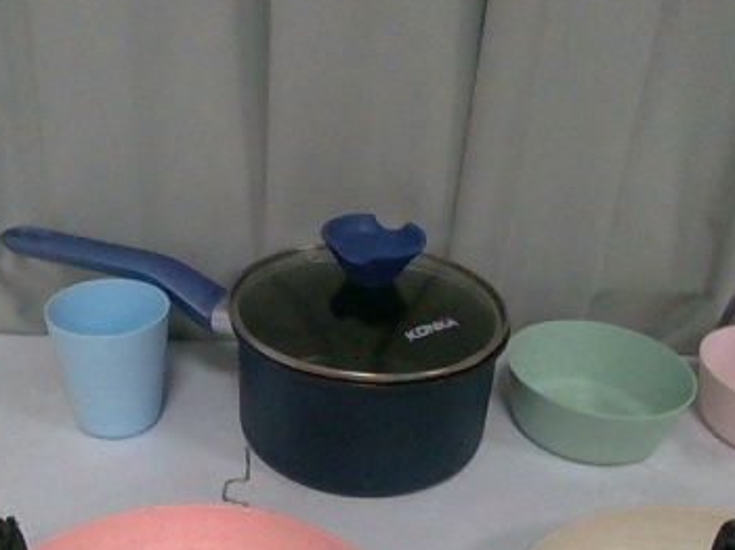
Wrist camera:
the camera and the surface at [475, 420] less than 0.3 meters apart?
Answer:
no
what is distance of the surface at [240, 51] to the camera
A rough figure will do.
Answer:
about 0.52 meters
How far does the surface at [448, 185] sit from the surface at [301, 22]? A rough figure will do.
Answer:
about 0.15 meters
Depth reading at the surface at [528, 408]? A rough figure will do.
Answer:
about 0.55 meters
